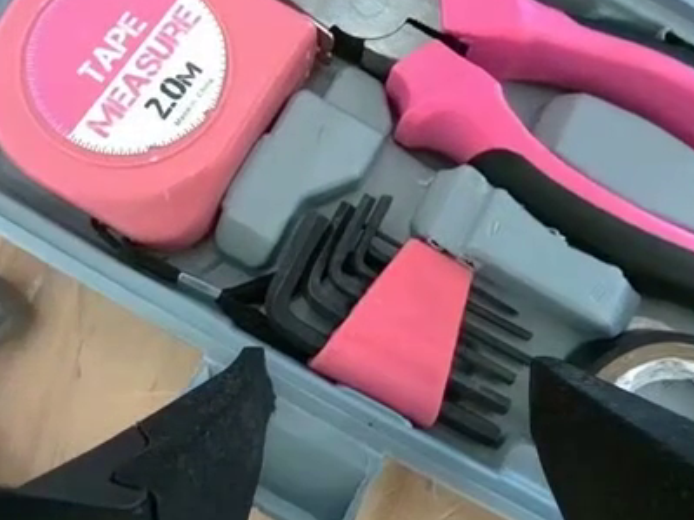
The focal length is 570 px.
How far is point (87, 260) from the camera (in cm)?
11.1
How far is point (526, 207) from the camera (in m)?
0.12
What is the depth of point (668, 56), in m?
0.12
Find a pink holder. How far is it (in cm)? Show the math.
Position in the image: (380, 310)
Endpoints: (370, 396), (445, 254)
Size in pixels = sqrt((445 - 370)**2 + (396 - 254)**2) = 161 px
Actual size ~ 3.3 cm
Depth = focal length * actual size / size in pixels = 570 * 3.3 / 161 = 11.7 cm
